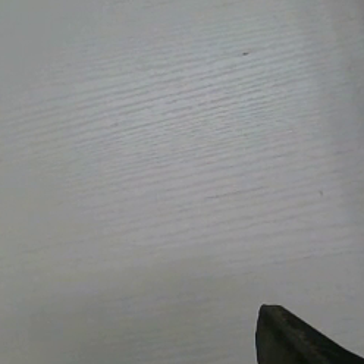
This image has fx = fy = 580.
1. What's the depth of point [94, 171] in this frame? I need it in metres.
It's roughly 0.317 m from the lens.
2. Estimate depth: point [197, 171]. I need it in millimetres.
About 318 mm.
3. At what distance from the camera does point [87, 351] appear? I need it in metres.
The camera is 0.301 m from point [87, 351].
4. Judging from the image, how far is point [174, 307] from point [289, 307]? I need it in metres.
approx 0.062 m
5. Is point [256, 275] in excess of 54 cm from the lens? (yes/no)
no
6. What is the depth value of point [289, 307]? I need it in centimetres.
The depth is 30.7 cm.
